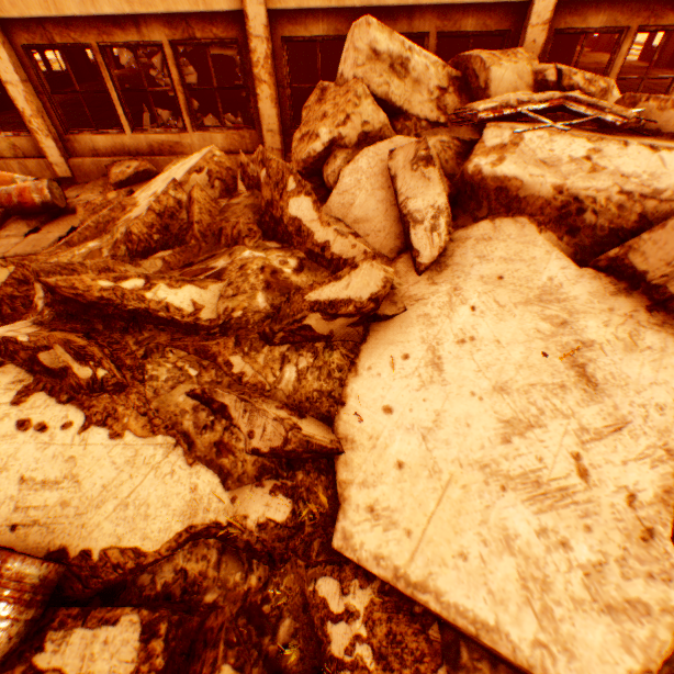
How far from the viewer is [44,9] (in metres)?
6.24

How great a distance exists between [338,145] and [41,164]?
742 centimetres

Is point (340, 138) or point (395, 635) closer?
point (395, 635)

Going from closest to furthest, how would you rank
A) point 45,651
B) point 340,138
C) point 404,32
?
1. point 45,651
2. point 340,138
3. point 404,32

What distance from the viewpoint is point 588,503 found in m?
2.49

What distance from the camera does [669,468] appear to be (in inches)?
98.3

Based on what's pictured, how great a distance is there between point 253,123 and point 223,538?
7885 mm

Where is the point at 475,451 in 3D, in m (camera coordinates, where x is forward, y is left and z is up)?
(2.83, -1.12, -0.92)

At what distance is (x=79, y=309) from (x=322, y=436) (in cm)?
248

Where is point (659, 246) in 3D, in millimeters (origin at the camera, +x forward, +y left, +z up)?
(3040, -2787, 785)

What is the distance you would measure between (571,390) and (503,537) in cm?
133

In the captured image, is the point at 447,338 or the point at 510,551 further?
the point at 447,338

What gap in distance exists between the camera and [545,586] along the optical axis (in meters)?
2.29

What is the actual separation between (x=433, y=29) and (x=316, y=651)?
9083 millimetres

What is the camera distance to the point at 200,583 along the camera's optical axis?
282cm

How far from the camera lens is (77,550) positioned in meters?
2.61

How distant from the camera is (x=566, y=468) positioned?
2.63 m

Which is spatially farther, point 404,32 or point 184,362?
point 404,32

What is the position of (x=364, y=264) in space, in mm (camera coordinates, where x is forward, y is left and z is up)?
(3127, -248, 651)

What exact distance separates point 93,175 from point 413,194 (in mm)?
8048

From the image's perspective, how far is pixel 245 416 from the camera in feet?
10.4

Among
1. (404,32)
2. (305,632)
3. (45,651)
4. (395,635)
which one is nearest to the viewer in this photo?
(45,651)

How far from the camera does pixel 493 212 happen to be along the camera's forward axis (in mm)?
4312
